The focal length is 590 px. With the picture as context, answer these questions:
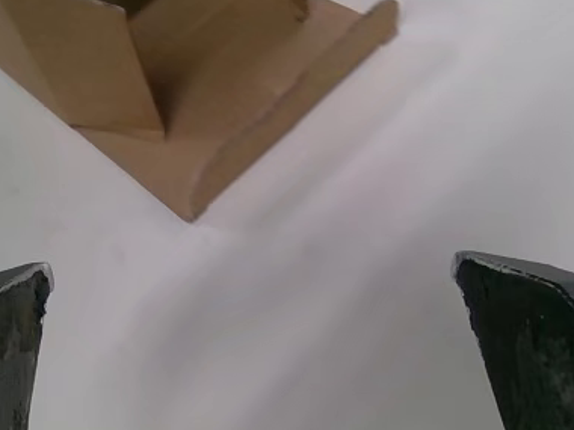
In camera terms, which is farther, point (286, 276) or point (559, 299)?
point (286, 276)

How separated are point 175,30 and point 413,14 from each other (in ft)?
0.27

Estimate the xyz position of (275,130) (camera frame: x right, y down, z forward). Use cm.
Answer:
(-0.4, -2.5, 18.2)

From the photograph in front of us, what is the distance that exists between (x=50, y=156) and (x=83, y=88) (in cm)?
2.5

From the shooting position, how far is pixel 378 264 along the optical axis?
0.15 meters

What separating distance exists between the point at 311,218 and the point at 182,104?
0.217 ft

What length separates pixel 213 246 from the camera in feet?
0.53

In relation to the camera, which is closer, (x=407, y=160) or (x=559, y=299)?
(x=559, y=299)

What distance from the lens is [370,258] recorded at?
0.504 ft

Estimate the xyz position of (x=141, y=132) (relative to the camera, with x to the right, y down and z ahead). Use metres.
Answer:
(-0.047, -0.027, 0.190)

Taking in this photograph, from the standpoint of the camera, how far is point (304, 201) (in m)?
0.17

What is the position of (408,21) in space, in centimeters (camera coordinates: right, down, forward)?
(3.9, -6.2, 19.9)

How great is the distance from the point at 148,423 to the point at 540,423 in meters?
0.09

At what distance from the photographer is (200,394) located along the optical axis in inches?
5.48

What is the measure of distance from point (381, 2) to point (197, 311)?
0.375 feet

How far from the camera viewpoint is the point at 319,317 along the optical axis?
5.77 inches

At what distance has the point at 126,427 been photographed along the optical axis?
0.446ft

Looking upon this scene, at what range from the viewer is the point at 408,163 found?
169 mm

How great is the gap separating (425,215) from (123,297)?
0.08m

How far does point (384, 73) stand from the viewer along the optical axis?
0.621ft

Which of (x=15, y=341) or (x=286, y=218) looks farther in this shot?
(x=286, y=218)
